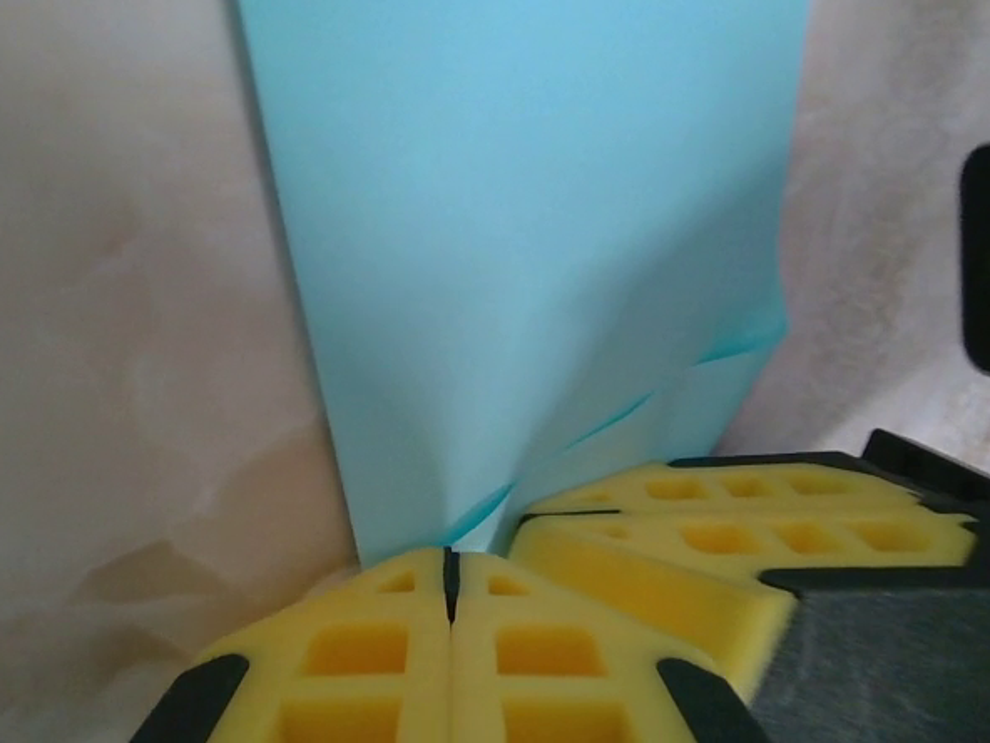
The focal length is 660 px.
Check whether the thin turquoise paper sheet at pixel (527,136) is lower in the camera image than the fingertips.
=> no
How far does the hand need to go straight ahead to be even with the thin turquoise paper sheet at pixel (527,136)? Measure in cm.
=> 1.7 centimetres
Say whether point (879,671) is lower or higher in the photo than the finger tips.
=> lower
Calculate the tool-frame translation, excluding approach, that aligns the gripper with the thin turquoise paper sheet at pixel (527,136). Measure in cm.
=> right: 0.9 centimetres / up: 5.9 centimetres
